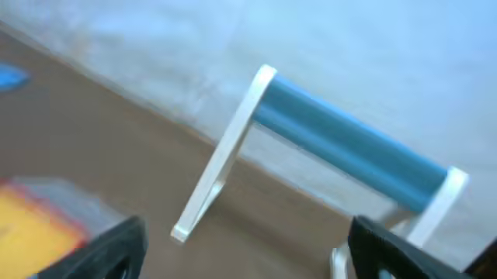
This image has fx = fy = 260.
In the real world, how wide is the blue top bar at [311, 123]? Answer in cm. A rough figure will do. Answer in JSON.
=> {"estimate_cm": 7}
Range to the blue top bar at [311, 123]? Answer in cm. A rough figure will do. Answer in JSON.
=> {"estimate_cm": 34}
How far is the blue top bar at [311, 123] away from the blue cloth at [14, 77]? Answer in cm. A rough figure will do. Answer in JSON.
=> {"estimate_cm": 62}
